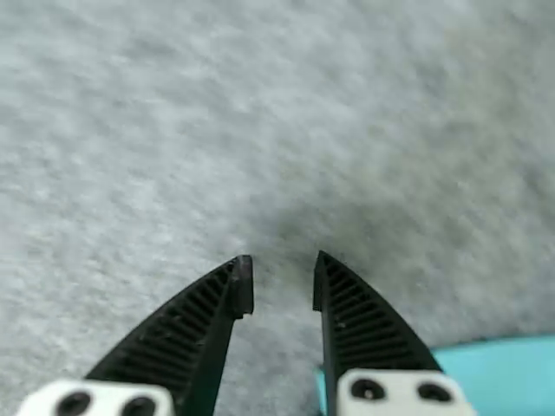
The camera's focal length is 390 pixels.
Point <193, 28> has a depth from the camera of 101 millimetres.
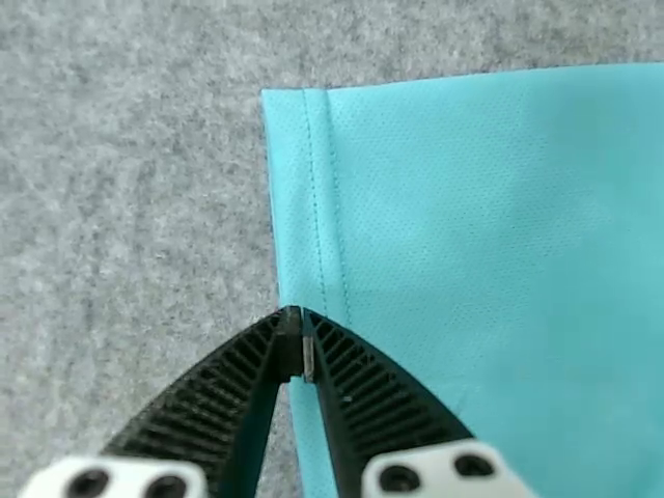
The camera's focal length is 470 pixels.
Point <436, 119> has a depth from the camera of 142 millimetres.
